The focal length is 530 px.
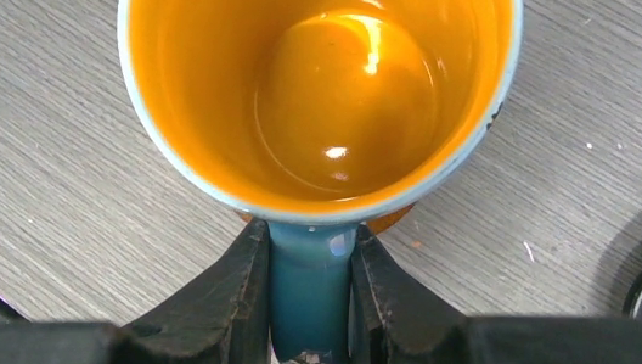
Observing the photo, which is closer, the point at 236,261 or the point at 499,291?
the point at 236,261

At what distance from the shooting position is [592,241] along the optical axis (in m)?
0.221

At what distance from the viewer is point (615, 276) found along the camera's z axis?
0.724 ft

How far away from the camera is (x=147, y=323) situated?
81 millimetres

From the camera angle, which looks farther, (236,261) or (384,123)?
(384,123)

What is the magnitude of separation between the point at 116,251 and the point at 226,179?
6.91 inches

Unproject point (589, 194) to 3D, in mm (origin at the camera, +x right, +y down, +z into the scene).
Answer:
(113, 5, 220)

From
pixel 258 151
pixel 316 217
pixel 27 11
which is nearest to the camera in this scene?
pixel 316 217

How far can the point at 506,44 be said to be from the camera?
0.104 m

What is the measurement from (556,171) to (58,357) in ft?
0.727

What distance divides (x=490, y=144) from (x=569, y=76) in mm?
42

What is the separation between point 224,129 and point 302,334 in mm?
55

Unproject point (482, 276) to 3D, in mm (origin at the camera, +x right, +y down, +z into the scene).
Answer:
(71, 42, 232)

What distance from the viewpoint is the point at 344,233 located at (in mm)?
121

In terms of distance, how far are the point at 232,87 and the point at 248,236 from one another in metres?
0.045

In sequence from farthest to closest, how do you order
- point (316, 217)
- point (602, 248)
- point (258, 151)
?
1. point (602, 248)
2. point (258, 151)
3. point (316, 217)

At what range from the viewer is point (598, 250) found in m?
0.221

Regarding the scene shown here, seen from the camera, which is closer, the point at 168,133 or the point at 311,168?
the point at 168,133

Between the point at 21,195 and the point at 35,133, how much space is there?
34 millimetres

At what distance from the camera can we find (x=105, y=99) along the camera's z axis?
0.851ft

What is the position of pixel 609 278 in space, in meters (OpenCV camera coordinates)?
(0.122, 0.041, 0.221)

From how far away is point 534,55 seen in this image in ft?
0.721

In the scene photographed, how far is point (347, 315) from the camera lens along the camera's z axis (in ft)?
0.416
